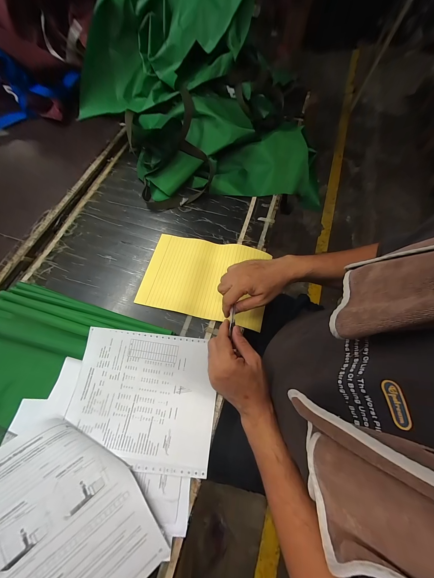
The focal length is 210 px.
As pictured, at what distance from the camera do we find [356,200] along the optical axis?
1.595m

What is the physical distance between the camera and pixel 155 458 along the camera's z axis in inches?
15.20

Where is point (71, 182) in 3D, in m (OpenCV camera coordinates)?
(-0.525, -0.385, 0.753)

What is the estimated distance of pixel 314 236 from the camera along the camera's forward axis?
1519mm

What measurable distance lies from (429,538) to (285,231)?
148.3 cm

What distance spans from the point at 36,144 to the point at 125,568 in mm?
1184

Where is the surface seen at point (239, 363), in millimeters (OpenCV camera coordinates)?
(35, 114, 327)

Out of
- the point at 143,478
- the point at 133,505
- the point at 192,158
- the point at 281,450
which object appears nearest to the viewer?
the point at 281,450

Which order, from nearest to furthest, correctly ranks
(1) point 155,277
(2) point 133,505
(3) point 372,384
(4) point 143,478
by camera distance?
1. (3) point 372,384
2. (2) point 133,505
3. (4) point 143,478
4. (1) point 155,277

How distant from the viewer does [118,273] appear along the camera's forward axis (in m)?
0.561

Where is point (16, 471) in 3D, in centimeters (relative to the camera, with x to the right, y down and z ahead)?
(-30.9, 27.9, 32.6)

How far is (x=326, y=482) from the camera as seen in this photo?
18.8 cm

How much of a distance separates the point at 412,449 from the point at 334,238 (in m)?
1.548

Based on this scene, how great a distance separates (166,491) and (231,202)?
0.693 metres

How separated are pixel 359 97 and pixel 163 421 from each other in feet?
9.063

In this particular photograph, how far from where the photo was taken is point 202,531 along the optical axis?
87.8cm

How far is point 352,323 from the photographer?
21.1 cm

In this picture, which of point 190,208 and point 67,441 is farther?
point 190,208

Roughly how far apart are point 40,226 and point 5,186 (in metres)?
0.318

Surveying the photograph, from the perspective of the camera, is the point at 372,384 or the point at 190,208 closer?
the point at 372,384

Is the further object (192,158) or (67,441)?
(192,158)

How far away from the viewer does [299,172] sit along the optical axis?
28.13 inches

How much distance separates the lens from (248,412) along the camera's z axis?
32.0 centimetres
